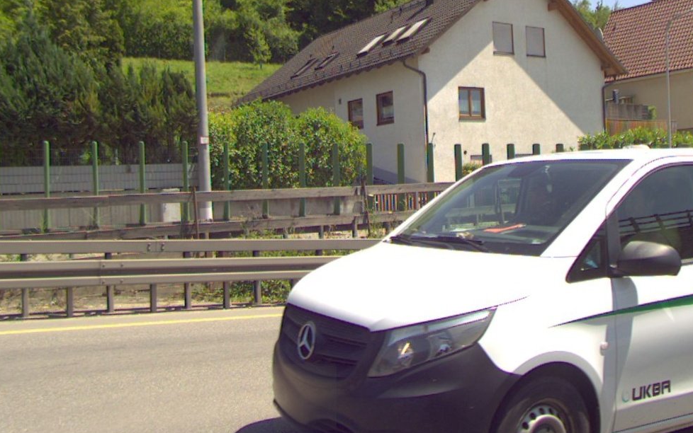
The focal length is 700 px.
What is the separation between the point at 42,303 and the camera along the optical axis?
29.8 ft

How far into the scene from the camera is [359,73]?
3045cm

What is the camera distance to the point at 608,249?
430 cm

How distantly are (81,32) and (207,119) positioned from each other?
39.4ft

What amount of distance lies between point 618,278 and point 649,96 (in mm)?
42949

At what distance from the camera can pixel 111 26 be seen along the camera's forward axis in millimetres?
28812

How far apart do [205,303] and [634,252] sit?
6.69 m

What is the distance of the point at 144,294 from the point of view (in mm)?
9557

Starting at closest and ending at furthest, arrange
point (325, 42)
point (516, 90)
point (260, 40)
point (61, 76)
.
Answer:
point (61, 76)
point (516, 90)
point (325, 42)
point (260, 40)

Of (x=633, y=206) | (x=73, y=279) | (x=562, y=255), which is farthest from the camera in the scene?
(x=73, y=279)

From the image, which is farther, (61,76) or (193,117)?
(193,117)

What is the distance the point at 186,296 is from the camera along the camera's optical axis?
9822mm

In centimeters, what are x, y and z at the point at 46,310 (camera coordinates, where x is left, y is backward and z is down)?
(367, -872, 110)

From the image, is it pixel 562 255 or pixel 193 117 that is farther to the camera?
pixel 193 117

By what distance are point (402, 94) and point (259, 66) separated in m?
26.7

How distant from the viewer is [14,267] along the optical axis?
8358mm

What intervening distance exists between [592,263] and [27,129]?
614 inches

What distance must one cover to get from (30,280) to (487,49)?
79.5 feet

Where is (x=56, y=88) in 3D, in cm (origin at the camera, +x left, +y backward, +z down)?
(688, -1668, -293)

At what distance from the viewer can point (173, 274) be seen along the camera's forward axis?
360 inches

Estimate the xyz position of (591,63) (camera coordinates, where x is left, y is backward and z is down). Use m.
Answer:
(-11.80, -33.04, -7.10)

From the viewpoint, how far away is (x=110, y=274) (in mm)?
8793

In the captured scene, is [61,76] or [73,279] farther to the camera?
[61,76]
